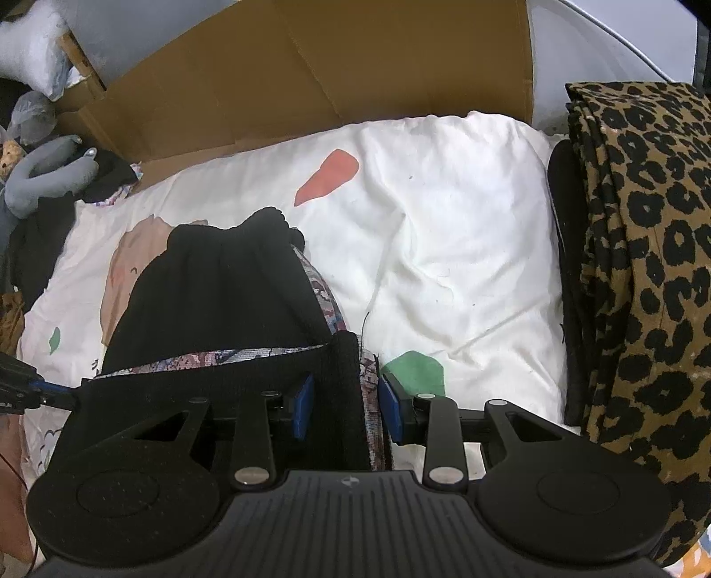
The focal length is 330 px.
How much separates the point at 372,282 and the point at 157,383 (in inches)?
6.30

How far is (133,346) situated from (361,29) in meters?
0.362

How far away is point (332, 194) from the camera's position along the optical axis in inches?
11.65

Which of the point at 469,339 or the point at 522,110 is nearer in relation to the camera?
the point at 469,339

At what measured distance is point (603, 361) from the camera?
124 mm

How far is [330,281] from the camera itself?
241 millimetres

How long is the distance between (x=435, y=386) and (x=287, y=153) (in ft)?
1.065

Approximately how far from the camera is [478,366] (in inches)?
6.75

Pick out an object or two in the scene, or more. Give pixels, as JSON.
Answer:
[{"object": "grey plush toy", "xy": [40, 178]}]

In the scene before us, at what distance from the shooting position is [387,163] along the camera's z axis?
28.4cm

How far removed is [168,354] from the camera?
0.704 ft

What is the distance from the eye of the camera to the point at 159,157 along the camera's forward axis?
23.70 inches

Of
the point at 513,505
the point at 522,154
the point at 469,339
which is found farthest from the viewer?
the point at 522,154

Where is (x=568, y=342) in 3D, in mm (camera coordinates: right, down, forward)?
(124, 24, 158)

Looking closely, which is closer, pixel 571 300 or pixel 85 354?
pixel 571 300

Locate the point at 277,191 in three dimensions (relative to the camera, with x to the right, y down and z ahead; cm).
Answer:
(-8.0, -11.6, 33.0)

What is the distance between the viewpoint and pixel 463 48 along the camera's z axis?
0.748 ft

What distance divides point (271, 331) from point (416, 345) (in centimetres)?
8.8
